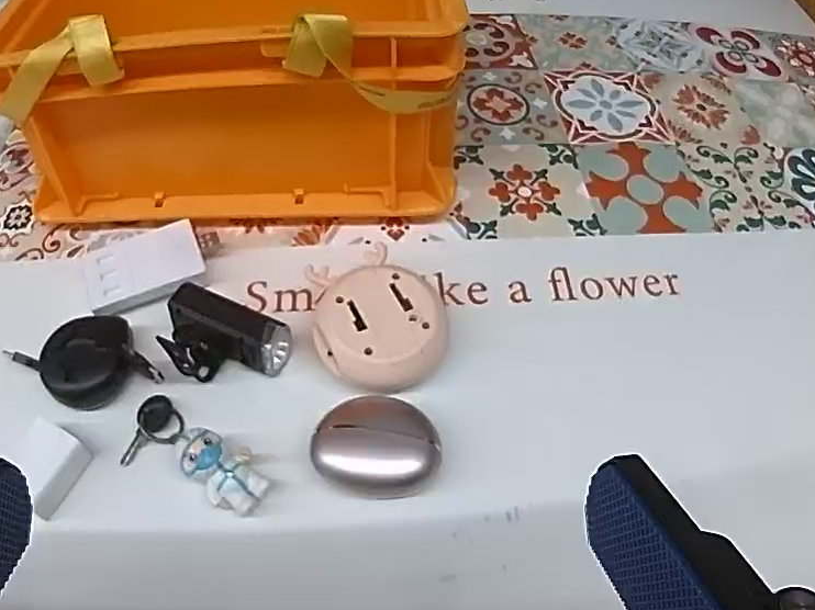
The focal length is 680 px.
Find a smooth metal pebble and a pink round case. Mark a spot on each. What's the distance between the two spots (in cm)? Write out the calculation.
Smooth metal pebble: pixel (378, 460), depth ≈ 31.3 cm
Pink round case: pixel (380, 326), depth ≈ 35.1 cm
Gap across the image ≈ 6.1 cm
Depth gap = 35.1 - 31.3 = 3.8 cm
Total distance = √(gap across the image² + depth gap²) = √(6.1² + 3.8²) = 7.2 cm
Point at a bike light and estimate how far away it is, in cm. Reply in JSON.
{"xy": [226, 341], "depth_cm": 36.7}
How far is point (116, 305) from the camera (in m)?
0.402
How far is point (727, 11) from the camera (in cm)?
61.4
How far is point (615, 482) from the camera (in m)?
0.098
